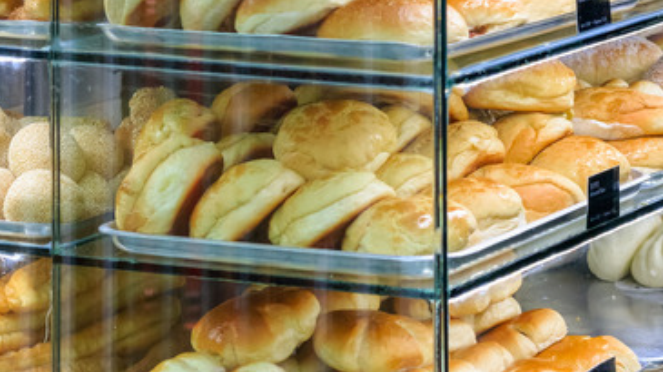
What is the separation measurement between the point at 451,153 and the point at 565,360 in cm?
35

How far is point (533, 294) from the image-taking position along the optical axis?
2526mm

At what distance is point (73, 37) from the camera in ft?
6.98

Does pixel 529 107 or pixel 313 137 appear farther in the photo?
pixel 529 107

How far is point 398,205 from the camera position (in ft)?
6.29

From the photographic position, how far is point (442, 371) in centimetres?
191

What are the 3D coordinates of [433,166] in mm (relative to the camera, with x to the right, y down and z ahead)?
(117, -23, 1887)

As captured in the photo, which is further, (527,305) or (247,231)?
(527,305)

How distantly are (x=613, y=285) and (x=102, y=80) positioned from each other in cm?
106

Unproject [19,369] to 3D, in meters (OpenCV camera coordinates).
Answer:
(-0.42, 0.25, 2.22)

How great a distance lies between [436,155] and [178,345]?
0.45m

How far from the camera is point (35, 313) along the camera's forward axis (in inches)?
86.4

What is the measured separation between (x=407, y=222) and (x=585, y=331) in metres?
0.70

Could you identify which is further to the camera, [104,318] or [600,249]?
[600,249]

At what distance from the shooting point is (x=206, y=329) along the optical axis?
6.78 ft

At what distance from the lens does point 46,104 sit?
220 cm

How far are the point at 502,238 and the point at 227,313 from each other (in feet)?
1.18

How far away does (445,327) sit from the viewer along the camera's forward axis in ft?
6.31

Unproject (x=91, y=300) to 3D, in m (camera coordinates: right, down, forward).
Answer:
(-0.32, 0.15, 2.16)

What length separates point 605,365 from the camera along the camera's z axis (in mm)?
2314

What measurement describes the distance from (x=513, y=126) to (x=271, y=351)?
1.88 ft
